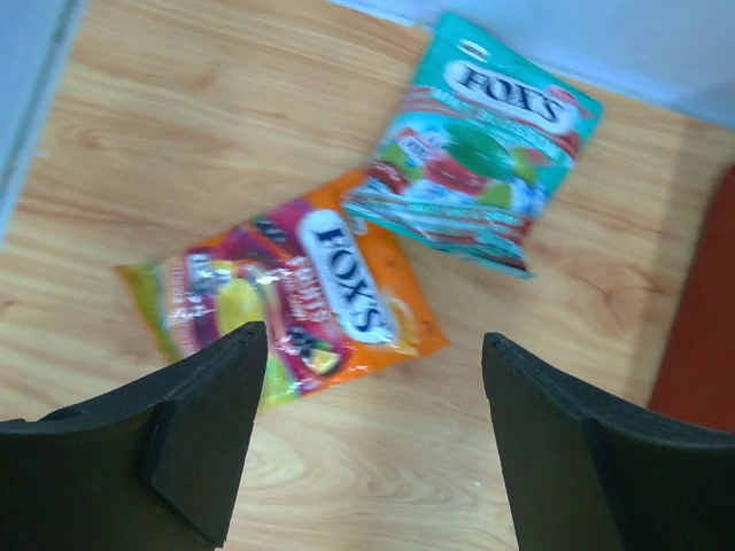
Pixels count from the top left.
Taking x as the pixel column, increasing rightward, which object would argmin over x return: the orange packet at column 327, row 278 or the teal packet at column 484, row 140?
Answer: the orange packet
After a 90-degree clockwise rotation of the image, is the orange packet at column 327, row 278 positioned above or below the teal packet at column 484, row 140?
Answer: above
